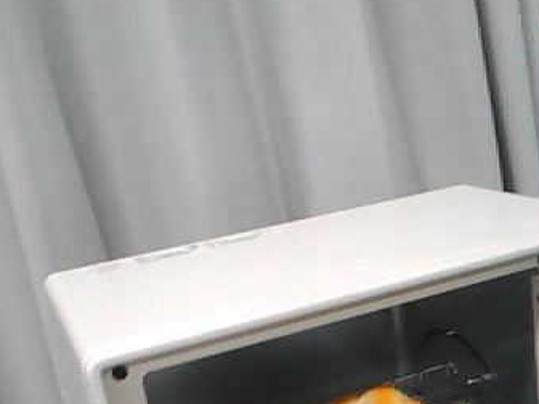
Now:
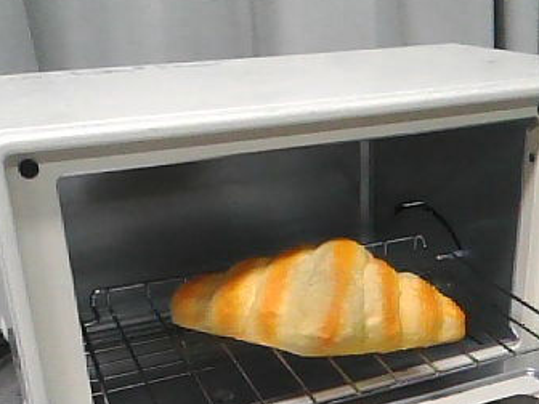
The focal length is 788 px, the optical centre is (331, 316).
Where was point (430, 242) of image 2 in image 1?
[460, 368]
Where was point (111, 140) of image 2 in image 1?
[186, 340]
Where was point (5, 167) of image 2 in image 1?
[102, 377]
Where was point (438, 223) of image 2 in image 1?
[466, 349]
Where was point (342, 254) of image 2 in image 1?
[382, 402]
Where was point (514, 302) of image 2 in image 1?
out of view
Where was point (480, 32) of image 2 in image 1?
[490, 160]
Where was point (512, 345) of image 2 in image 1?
out of view
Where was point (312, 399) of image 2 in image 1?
out of view
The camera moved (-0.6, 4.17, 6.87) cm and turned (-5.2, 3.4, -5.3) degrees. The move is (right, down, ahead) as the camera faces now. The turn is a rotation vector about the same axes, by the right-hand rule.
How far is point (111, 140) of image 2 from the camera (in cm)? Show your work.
Match in image 1: (186, 340)
Lens distortion: small
Without the rotation = (186, 340) rotated by (5.2, -3.4, 5.3) degrees = (138, 252)
Parallax in y = 252 − 140 = 112 px
Pixels from centre = 252 − 316 = -64 px
Depth = (focal length × move down − pixels from centre × move ahead) ÷ parallax = (788 × 4.17 − (-64) × 6.87) ÷ 112 = (3285.96 − (-439.68)) ÷ 112 = 3725.64 ÷ 112 = 33.3 cm
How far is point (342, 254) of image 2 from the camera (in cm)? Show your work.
Match in image 1: (382, 402)
Lens distortion: small
Without the rotation = (382, 402) rotated by (5.2, -3.4, 5.3) degrees = (330, 332)
Parallax in y = 332 − 254 = 78 px
Pixels from centre = 332 − 316 = 16 px
Depth = (focal length × move down − pixels from centre × move ahead) ÷ parallax = (788 × 4.17 − 16 × 6.87) ÷ 78 = (3285.96 − 109.92) ÷ 78 = 3176.04 ÷ 78 = 40.7 cm
